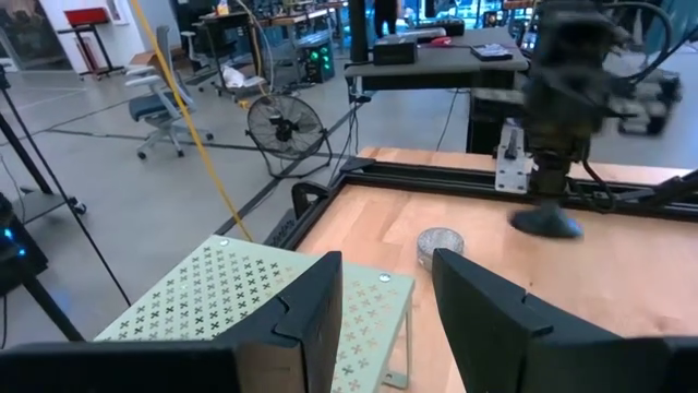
- Checking: how far is the spot at pixel <293, 153> from my camera right now? Roughly is fine.
- 2.6 m
- Camera distance of the spot at pixel <215, 206>? Roughly is fine.
- 2.4 m
- Determine whether the spot at pixel <618, 239> is positioned at a distance of less than 0.8 m from the camera. True or false?
- true
